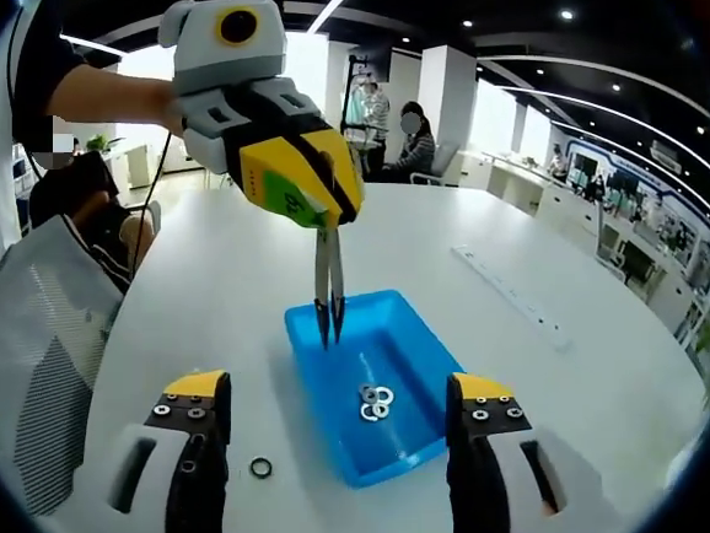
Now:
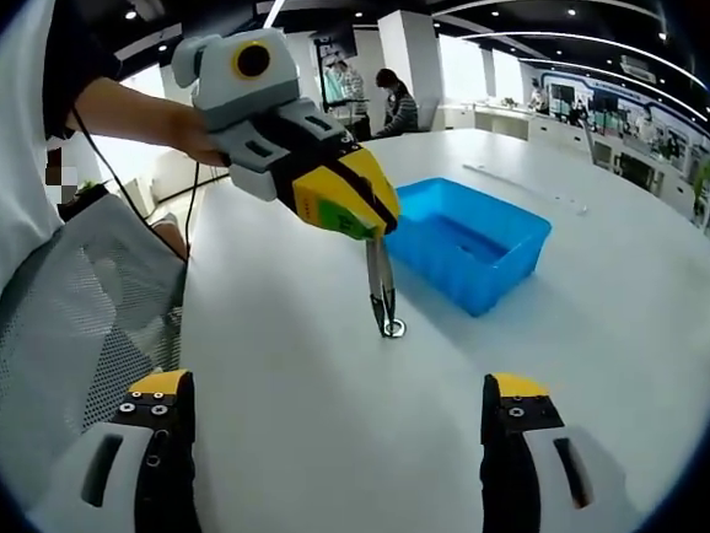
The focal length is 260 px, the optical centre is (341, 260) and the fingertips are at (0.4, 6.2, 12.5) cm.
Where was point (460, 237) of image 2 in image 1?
[394, 375]
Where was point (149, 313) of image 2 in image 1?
[78, 345]
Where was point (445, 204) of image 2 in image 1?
[390, 323]
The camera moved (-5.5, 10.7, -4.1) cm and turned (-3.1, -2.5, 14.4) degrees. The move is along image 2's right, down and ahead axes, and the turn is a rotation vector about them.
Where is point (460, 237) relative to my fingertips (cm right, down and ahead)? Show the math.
Same point in image 1: (394, 375)
Lens distortion: too large to triangulate
Depth: about 27.9 cm
Right of the camera: about 13.8 cm
Down from the camera: about -2.6 cm
From the fingertips = (right, down, depth) - fingertips = (13.8, -2.6, 27.9) - (0.4, 6.2, 12.5) = (13.4, -8.8, 15.4) cm
Would closing now pinch that exact spot? no
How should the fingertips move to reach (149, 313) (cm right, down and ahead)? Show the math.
Same point in image 1: (78, 345)
Lens distortion: too large to triangulate
Depth: about 22.5 cm
Right of the camera: about -21.2 cm
Down from the camera: about 5.9 cm
From the fingertips = (right, down, depth) - fingertips = (-21.2, 5.9, 22.5) - (0.4, 6.2, 12.5) = (-21.6, -0.3, 10.0) cm
Would closing now pinch that exact spot? no
